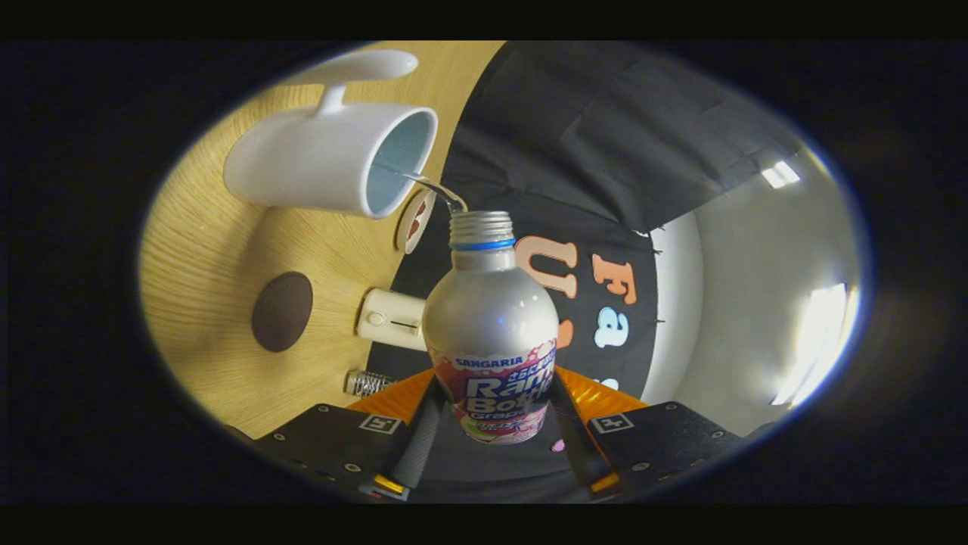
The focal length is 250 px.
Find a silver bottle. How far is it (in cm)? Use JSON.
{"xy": [490, 317], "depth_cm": 9.1}
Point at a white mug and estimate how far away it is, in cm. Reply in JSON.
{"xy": [329, 155], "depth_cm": 6.4}
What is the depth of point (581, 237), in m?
1.00
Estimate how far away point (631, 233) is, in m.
1.08
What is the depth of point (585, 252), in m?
0.99
